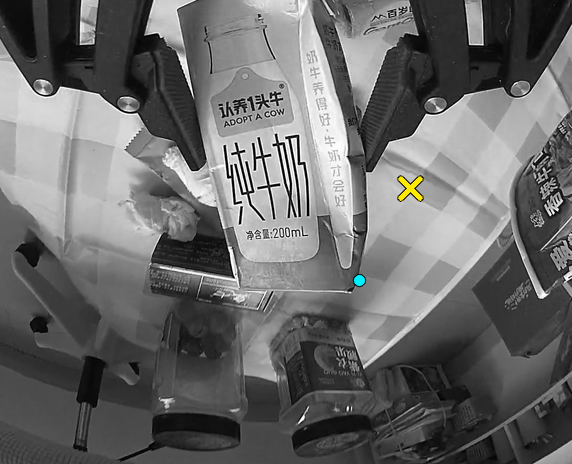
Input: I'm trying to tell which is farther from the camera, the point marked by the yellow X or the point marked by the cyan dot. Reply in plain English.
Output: That's the point marked by the cyan dot.
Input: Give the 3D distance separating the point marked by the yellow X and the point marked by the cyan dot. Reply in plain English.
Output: approx 12.9 centimeters
